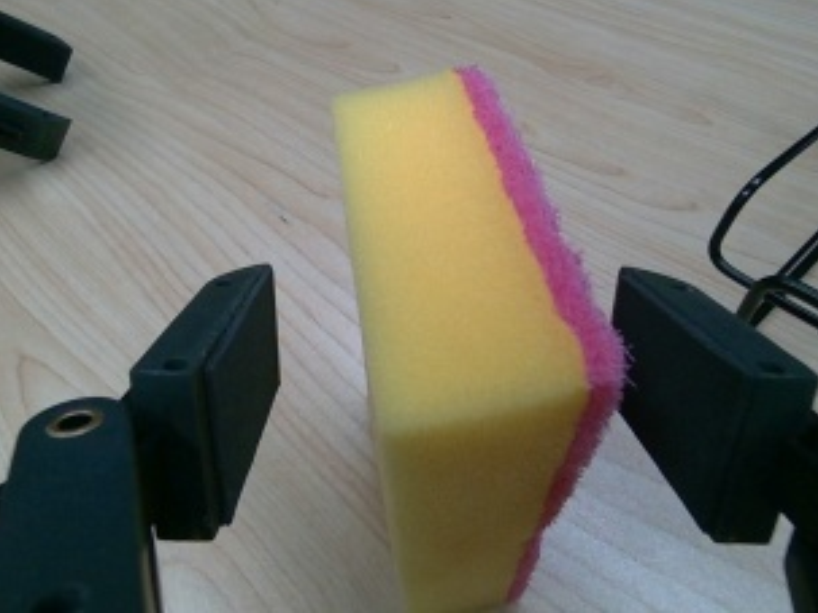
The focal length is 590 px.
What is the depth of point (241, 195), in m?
0.257
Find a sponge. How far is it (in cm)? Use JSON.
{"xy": [495, 352], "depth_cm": 6.8}
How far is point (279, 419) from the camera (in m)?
0.185
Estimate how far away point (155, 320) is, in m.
0.214
